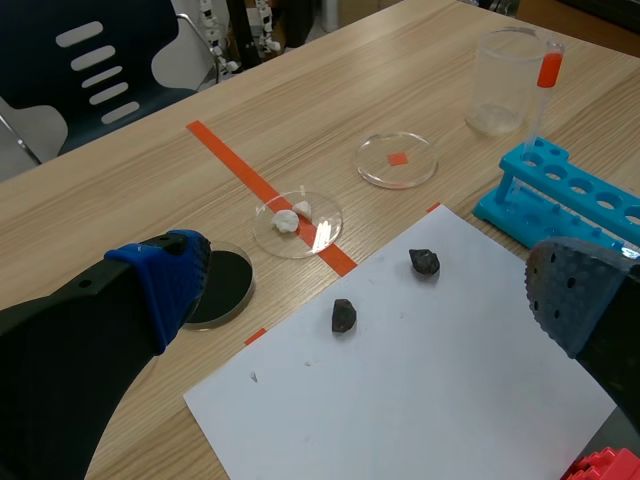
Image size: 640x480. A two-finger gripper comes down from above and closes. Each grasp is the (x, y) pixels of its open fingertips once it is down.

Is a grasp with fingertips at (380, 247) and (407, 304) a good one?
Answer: No

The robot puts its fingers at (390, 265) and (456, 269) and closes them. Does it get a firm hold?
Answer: Yes

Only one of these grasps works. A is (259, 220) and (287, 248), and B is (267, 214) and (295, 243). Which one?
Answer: B

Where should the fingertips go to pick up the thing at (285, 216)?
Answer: [[267, 209], [308, 242]]

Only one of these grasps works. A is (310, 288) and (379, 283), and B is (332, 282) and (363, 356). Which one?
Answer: B

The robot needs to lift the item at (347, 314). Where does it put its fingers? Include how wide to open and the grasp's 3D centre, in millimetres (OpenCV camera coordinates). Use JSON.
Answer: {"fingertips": [[320, 319], [368, 318]], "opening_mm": 39, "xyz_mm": [17, 59, 325]}

